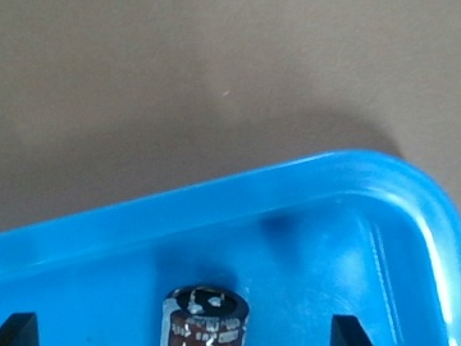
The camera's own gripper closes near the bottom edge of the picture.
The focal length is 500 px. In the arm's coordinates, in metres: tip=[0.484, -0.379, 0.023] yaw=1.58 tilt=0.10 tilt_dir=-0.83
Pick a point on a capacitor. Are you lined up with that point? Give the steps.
Capacitor: pixel (204, 317)
Going straight down, the gripper lands at: (184, 342)
Gap right in the image ≈ 0.006 m
Gap up in the image ≈ 0.008 m
Image right, in the arm's axes = (cos(yaw), sin(yaw)) = (cos(1.58), sin(1.58)) = (-0.009, 1.000)
Image up, in the arm's axes = (-sin(yaw), cos(yaw)) = (-1.000, -0.009)
Move = gap right × image right + gap up × image up = 0.006 × (-0.009, 1.000) + 0.008 × (-1.000, -0.009) = (-0.008, 0.006) m
Target = tip + move = (0.484, -0.379) + (-0.008, 0.006) = (0.476, -0.373) m
Distance to move = √((-0.008)² + 0.006²) = 0.010 m
Lined up (within 0.02 m)? 0.010 < 0.02, so yes
